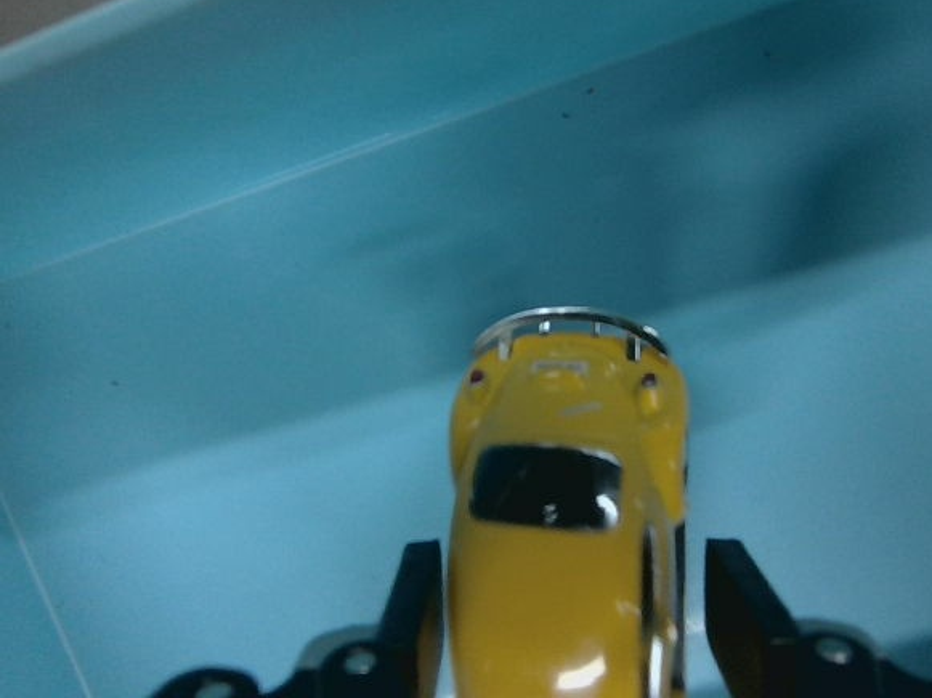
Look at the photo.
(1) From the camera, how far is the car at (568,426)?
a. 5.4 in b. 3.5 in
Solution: a.
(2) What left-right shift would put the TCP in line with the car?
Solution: 0.1 in to the left
